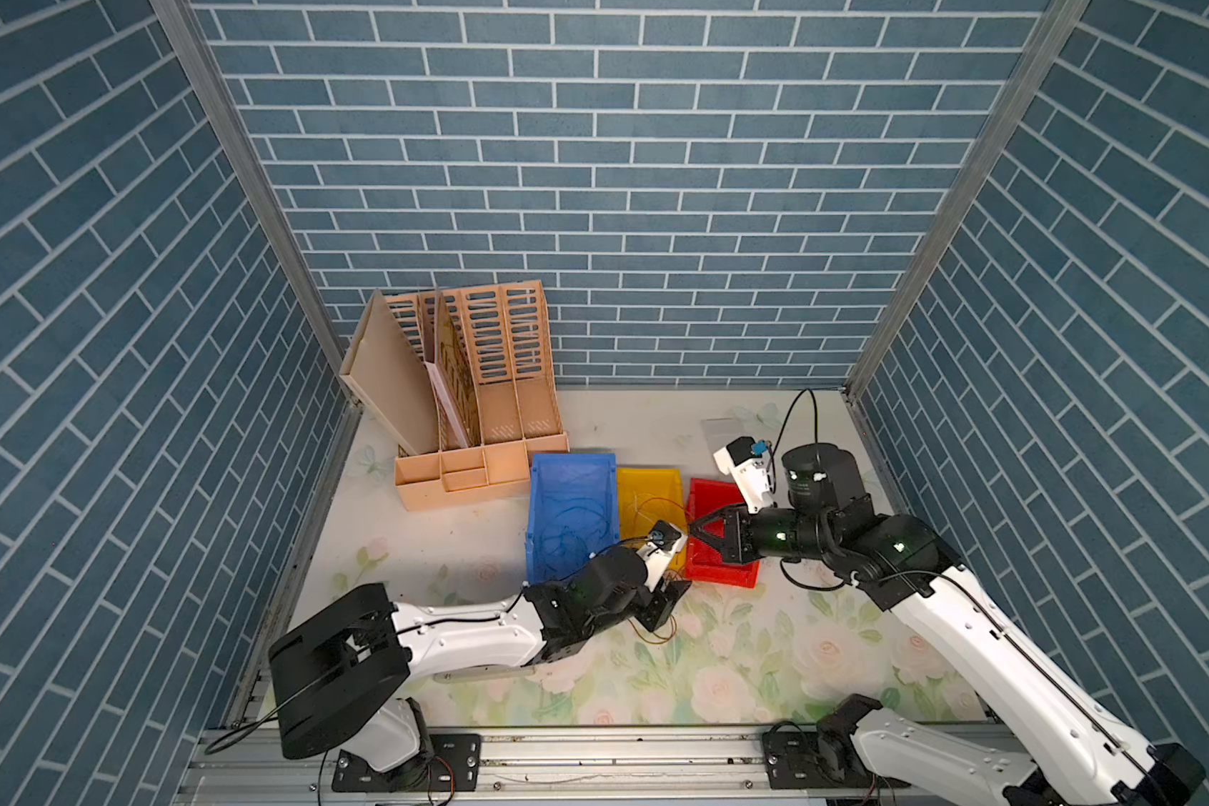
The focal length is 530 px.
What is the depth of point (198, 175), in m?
0.771
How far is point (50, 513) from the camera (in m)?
0.550
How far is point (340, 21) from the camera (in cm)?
73.3
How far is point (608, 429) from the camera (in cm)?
116.5
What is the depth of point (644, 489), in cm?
102.6
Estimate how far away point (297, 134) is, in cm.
84.2
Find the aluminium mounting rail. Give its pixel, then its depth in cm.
(541, 790), 73.7 cm
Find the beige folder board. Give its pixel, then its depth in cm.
(382, 360), 99.0 cm
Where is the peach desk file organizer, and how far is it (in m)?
(501, 338), 1.116 m
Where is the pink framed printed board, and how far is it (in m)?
(447, 372), 0.904 m
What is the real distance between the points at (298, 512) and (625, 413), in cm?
71.4
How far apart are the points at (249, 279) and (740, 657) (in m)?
1.031
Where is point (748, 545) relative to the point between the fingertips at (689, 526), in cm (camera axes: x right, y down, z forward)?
5.0, 0.7, -9.1
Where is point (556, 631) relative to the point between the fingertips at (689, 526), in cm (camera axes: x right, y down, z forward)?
-17.2, 10.1, -10.7
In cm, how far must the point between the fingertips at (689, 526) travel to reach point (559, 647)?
23.2
